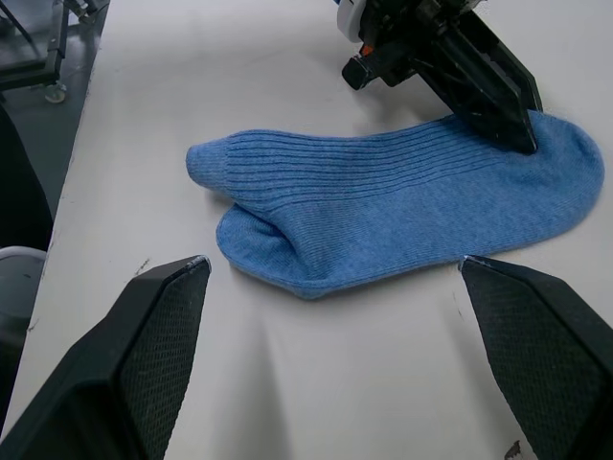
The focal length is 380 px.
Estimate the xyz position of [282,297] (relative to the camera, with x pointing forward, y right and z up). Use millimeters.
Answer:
(147, -9, -27)

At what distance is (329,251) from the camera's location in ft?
0.486

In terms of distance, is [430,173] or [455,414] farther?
[430,173]

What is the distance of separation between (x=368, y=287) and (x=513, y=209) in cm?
7.4

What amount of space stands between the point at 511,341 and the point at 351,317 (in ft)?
0.220

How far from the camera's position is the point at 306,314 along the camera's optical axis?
0.142m

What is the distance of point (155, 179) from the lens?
0.624ft

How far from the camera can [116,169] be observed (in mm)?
197

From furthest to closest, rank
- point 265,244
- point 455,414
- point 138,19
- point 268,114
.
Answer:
1. point 138,19
2. point 268,114
3. point 265,244
4. point 455,414

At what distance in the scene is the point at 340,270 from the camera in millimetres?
143

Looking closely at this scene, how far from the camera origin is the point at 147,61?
0.259 meters

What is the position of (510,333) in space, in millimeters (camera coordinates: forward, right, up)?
(80, 44, -22)

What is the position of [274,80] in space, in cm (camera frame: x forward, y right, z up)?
(23.7, -2.0, 9.4)

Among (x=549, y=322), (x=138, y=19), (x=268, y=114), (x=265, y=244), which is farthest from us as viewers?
(x=138, y=19)

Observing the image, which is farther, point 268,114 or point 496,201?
point 268,114

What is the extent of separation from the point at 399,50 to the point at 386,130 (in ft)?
0.131

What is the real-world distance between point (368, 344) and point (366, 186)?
7.1 cm

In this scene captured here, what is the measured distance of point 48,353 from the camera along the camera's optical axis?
139mm

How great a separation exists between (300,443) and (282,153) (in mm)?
111

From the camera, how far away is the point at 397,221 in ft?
0.519

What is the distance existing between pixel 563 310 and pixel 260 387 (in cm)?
9.5

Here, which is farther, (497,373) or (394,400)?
(394,400)

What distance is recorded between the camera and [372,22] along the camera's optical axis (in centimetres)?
18.4
